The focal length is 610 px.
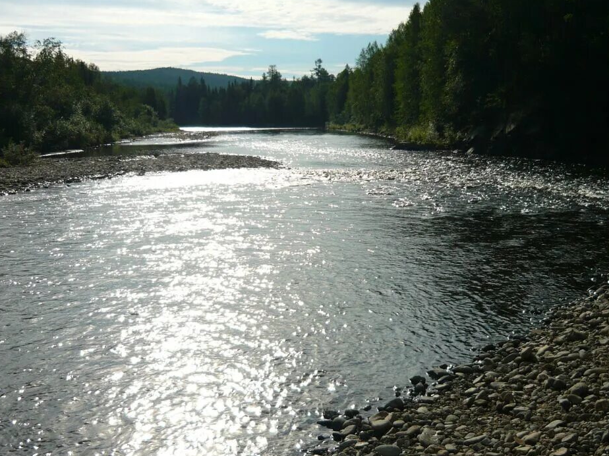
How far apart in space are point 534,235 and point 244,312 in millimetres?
13610

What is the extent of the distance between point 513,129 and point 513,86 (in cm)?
798

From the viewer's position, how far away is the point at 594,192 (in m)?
34.6

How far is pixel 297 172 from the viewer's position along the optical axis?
49703mm

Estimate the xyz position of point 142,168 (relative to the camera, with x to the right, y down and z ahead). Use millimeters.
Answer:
(-13881, -5103, 52992)

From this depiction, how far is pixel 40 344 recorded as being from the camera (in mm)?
14048

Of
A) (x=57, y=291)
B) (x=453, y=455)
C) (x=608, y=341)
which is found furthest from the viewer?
(x=57, y=291)

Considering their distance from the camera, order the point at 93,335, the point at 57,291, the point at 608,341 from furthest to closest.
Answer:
the point at 57,291
the point at 93,335
the point at 608,341

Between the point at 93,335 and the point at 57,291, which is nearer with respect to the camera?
the point at 93,335

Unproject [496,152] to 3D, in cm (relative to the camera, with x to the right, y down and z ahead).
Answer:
(1986, -776, 6191)

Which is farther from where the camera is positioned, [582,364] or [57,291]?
[57,291]

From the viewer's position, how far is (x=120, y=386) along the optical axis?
39.0 ft

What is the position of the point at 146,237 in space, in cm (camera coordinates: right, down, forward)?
(-658, 41, 2575)

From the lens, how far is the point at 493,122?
67007 millimetres

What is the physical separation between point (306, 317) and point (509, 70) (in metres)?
60.0

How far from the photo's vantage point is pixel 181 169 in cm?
5328

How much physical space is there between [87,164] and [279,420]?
51998 mm

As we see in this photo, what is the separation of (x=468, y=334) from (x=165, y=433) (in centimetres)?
730

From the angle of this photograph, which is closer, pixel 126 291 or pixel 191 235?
pixel 126 291

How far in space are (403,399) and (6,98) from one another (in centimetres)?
7955

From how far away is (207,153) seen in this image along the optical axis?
69969 mm

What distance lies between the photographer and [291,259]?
71.1 ft

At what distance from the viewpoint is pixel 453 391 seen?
10879mm
